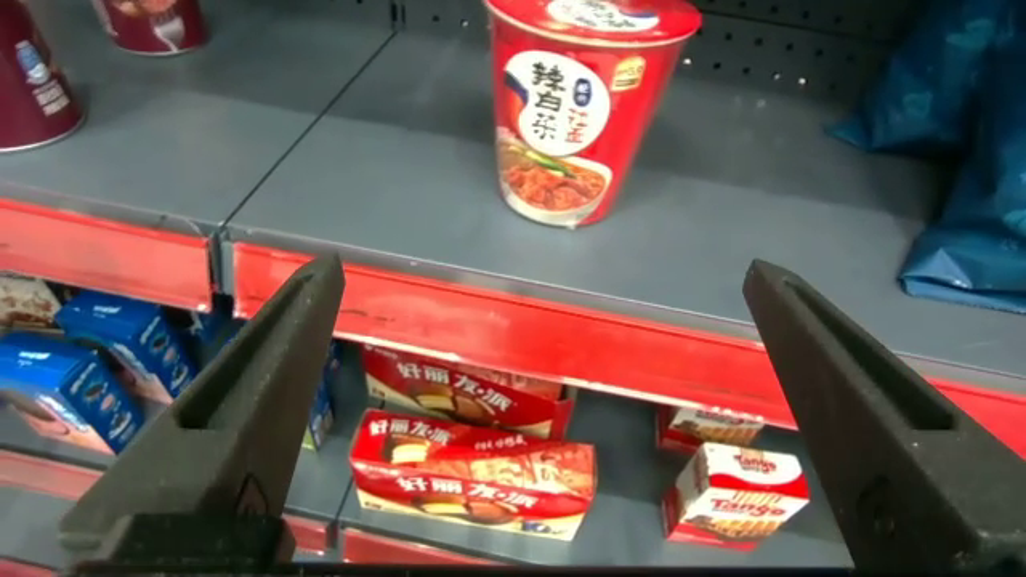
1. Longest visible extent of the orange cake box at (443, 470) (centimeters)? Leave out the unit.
25.2
